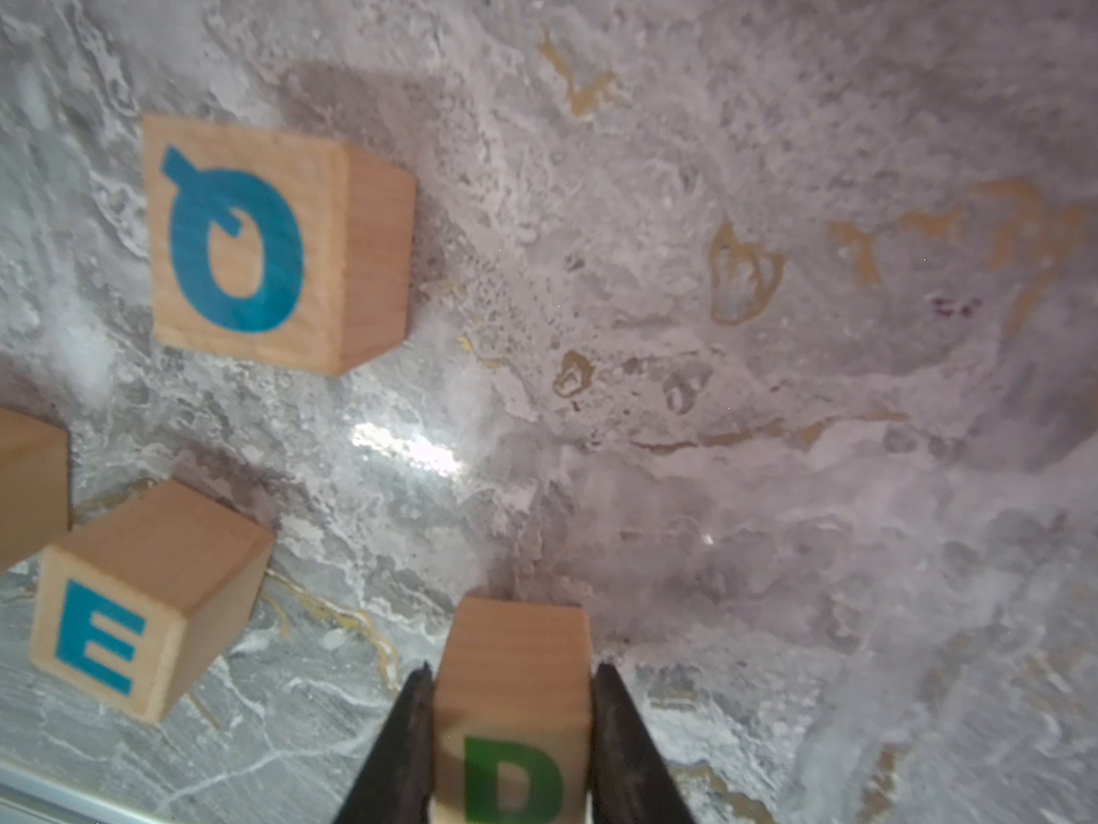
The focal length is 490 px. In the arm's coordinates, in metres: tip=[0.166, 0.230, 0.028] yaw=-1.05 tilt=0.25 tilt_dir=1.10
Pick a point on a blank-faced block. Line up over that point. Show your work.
Blank-faced block: at (511, 702)
Where the gripper would land: (506, 696)
Error right in the image ≈ 0.002 m
Error up in the image ≈ 0.007 m
Image right, in the arm's axes = (cos(yaw), sin(yaw)) = (cos(-1.05), sin(-1.05)) = (0.498, -0.867)
Image up, in the arm's axes = (-sin(yaw), cos(yaw)) = (0.867, 0.498)
Move = error right × image right + error up × image up = 0.002 × (0.498, -0.867) + 0.007 × (0.867, 0.498) = (0.007, 0.002) m
Goal = tip + move = (0.166, 0.230) + (0.007, 0.002) = (0.173, 0.232) m
Length of the move = √(0.007² + 0.002²) = 0.007 m
Lined up before the move (within 0.02 m)? 0.007 < 0.02, so yes
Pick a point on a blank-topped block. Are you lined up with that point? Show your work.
Blank-topped block: at (149, 582)
Where the gripper would land: (506, 696)
Error right in the image ≈ -0.067 m
Error up in the image ≈ 0.021 m
Image right, in the arm's axes = (cos(yaw), sin(yaw)) = (cos(-1.05), sin(-1.05)) = (0.498, -0.867)
Image up, in the arm's axes = (-sin(yaw), cos(yaw)) = (0.867, 0.498)
Move = error right × image right + error up × image up = -0.067 × (0.498, -0.867) + 0.021 × (0.867, 0.498) = (-0.015, 0.069) m
Goal = tip + move = (0.166, 0.230) + (-0.015, 0.069) = (0.151, 0.299) m
Length of the move = √((-0.015)² + 0.069²) = 0.071 m
Lined up (within 0.02 m)? 0.071 ≥ 0.02, so no
